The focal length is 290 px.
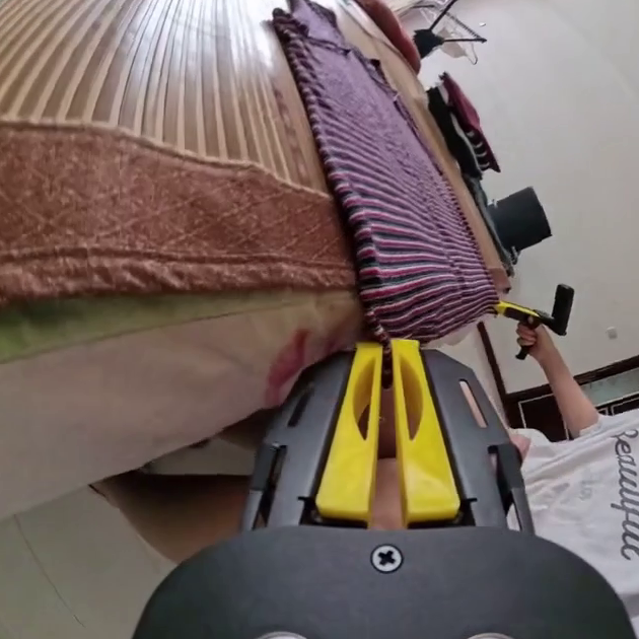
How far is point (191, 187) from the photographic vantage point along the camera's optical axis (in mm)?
107

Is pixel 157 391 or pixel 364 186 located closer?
pixel 157 391

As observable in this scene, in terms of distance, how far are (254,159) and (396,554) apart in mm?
174

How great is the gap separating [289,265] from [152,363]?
0.08m

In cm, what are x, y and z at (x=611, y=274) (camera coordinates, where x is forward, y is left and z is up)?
(174.3, -271.1, 51.3)

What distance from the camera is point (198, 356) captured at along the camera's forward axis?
4.63 inches

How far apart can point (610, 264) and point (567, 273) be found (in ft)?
1.54

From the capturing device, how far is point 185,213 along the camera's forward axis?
4.01 inches

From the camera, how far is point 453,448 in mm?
67

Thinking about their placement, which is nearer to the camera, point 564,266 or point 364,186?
point 364,186

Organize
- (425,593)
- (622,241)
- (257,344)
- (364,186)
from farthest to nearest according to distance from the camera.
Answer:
(622,241) → (364,186) → (257,344) → (425,593)

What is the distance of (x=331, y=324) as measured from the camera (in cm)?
17.7

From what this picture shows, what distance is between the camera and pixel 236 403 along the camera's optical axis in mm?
152

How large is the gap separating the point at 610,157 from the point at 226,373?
3.45 metres

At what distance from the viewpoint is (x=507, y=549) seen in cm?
3.5

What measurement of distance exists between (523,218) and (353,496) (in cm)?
260.5

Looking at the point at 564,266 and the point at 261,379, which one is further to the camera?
the point at 564,266

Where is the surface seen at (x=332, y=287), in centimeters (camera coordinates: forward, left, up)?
(16.7, -0.7, 1.9)

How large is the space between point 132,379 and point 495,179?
10.461ft

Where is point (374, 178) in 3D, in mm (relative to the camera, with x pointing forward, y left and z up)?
(242, -45, 130)

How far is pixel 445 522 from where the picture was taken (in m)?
0.05

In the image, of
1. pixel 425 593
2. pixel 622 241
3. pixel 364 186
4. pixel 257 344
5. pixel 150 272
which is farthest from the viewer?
pixel 622 241

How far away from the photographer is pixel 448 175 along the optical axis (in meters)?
0.72
